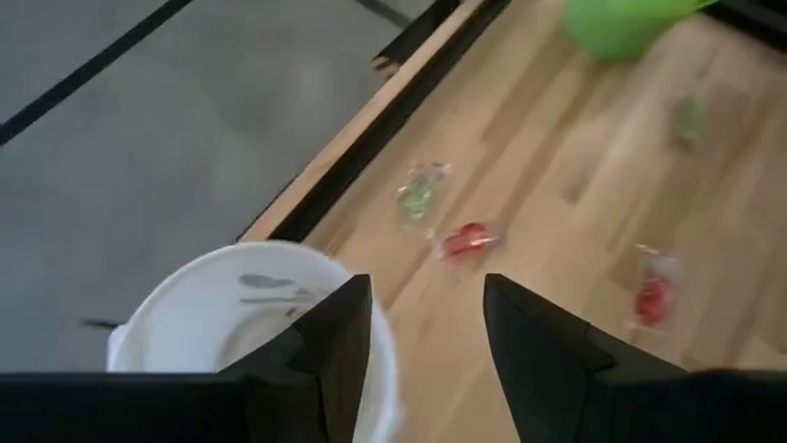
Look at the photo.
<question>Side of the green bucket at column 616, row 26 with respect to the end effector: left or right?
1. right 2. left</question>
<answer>1</answer>
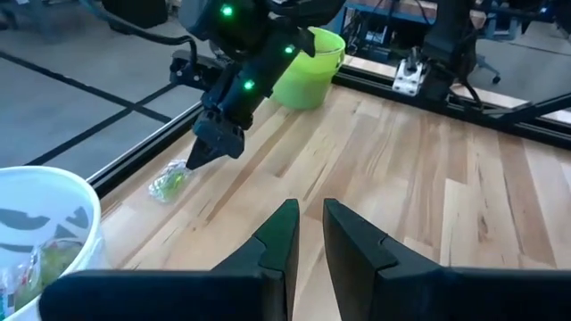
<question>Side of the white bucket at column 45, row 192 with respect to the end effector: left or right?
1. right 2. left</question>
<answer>2</answer>
